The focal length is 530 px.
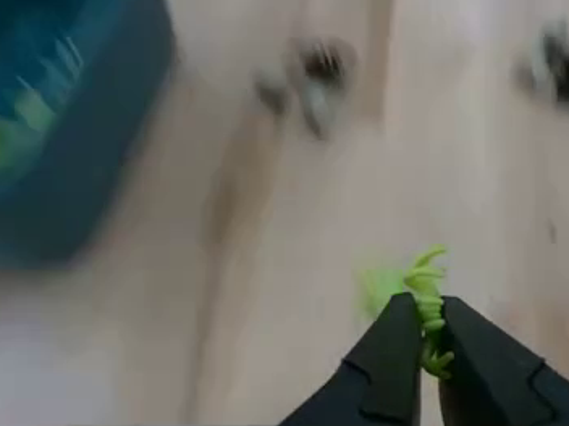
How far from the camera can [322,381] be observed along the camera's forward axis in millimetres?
172

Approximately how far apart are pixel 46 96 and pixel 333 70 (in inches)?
4.97

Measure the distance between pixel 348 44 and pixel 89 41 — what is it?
0.12 m

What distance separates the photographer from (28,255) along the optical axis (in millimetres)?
193

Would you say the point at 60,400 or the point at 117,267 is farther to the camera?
the point at 117,267

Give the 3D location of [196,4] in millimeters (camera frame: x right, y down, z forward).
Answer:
(-43, -107, 283)

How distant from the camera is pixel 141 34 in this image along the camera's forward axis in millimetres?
224

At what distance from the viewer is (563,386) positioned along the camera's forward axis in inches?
2.43

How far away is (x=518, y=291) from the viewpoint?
0.17 metres

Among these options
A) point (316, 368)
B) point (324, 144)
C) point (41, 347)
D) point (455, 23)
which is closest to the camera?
point (316, 368)

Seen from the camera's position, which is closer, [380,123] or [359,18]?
[380,123]

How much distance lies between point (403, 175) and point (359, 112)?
0.04 metres

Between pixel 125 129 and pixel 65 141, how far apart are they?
0.04 m

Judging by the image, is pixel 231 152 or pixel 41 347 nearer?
pixel 41 347

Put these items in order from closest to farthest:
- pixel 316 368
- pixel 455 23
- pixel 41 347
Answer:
pixel 316 368
pixel 41 347
pixel 455 23

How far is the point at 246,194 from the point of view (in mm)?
216

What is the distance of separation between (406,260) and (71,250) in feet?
0.40

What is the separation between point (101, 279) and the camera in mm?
207

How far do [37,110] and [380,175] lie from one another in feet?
0.49

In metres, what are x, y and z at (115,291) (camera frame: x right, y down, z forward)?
(-0.060, 0.029, 0.204)

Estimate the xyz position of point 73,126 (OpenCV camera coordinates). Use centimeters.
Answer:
(-6.7, -2.8, 18.5)

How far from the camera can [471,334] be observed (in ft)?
0.27

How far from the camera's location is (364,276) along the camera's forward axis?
0.19m
